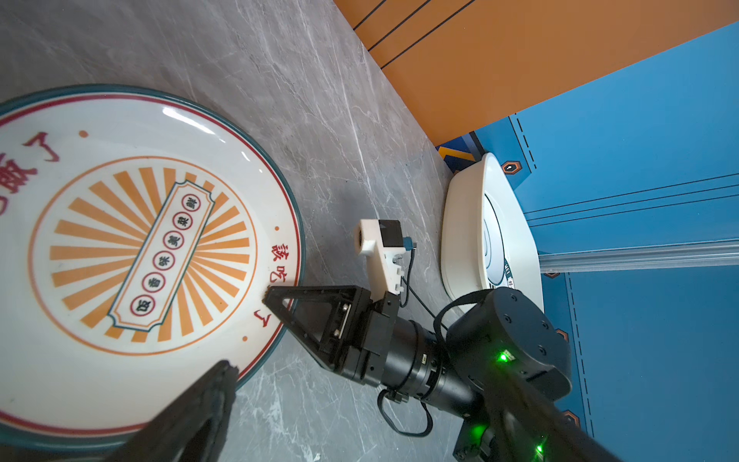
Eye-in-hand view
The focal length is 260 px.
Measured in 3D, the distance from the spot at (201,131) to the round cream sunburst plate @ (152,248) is 4 inches.
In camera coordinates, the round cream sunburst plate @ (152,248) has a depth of 7 inches.
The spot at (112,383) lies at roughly 6 inches from the camera.
